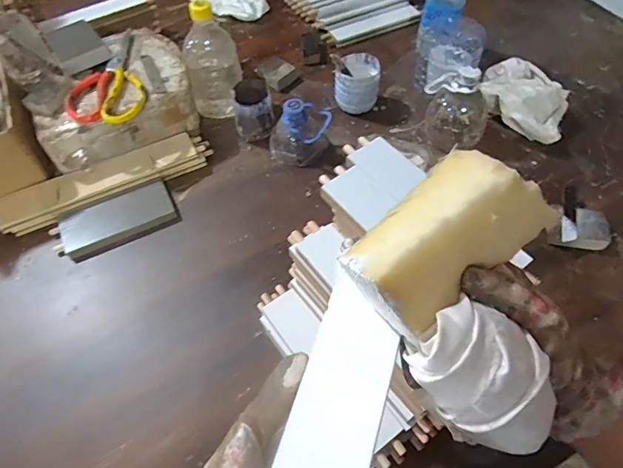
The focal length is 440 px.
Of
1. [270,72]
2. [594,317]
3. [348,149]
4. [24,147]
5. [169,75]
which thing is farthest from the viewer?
[270,72]

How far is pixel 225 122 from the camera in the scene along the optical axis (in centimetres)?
72.4

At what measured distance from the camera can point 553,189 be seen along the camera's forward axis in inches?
25.61

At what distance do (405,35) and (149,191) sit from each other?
0.56 meters

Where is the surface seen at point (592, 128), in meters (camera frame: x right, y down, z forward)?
(0.458, -0.172, 0.712)

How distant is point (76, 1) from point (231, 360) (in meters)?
1.03

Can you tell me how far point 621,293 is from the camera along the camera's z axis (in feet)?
1.79

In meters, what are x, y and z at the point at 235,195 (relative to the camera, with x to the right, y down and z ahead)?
(-0.115, -0.059, 0.661)

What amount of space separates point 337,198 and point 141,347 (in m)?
0.32

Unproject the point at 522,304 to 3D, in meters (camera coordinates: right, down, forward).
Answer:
(0.108, 0.036, 0.222)

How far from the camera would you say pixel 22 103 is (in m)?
0.61

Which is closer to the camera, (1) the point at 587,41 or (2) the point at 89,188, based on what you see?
(2) the point at 89,188

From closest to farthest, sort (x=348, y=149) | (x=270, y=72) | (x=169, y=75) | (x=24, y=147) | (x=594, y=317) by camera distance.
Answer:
(x=348, y=149), (x=594, y=317), (x=24, y=147), (x=169, y=75), (x=270, y=72)

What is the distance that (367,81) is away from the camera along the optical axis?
27.17 inches

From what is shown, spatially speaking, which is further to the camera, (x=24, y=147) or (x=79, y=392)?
(x=24, y=147)

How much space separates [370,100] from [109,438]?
59.5 cm

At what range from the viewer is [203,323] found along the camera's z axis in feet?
1.82

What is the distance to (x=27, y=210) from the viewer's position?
1.991ft

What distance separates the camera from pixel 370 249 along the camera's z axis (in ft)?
0.73

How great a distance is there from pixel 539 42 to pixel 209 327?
0.80m

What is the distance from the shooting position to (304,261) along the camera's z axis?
0.44 m

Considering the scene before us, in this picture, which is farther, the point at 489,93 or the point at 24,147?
the point at 489,93

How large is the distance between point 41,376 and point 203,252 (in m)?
0.24
